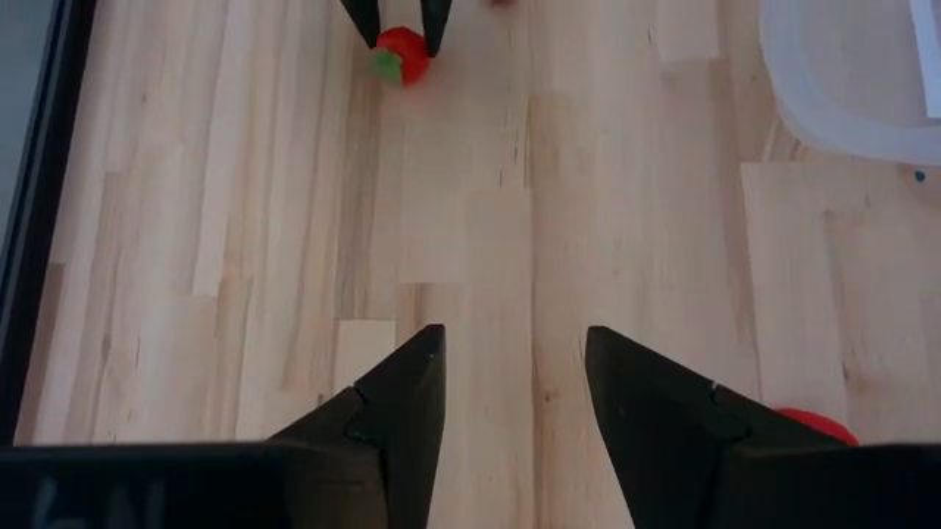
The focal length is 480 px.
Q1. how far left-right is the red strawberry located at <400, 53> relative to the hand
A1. 0.064 meters to the left.

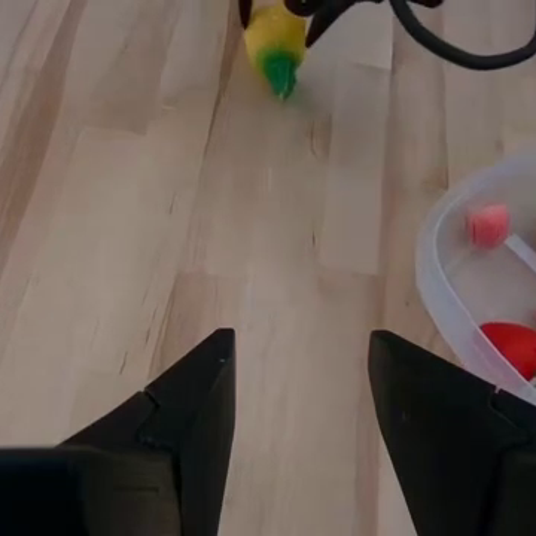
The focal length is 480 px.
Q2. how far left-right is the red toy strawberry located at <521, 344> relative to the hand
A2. 0.146 meters to the right.

